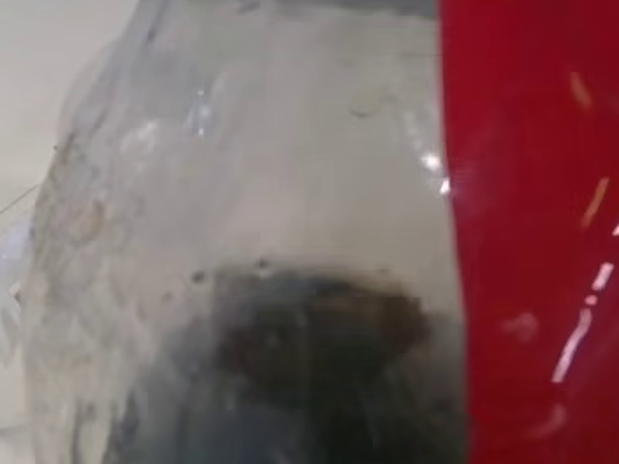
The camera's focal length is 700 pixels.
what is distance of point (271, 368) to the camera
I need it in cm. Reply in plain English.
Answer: From the viewpoint of this photo, point (271, 368) is 12.5 cm away.
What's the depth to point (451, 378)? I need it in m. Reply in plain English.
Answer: Relative to the camera, point (451, 378) sits at a depth of 0.145 m.
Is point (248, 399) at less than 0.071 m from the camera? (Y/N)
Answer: N
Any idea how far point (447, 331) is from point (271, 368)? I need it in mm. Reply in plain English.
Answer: Straight-line distance, point (447, 331) to point (271, 368): 53 mm.
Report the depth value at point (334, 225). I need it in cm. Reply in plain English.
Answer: The range from the camera to point (334, 225) is 18.3 cm.
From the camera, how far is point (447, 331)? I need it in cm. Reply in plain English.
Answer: The camera sees point (447, 331) at a depth of 16.1 cm.
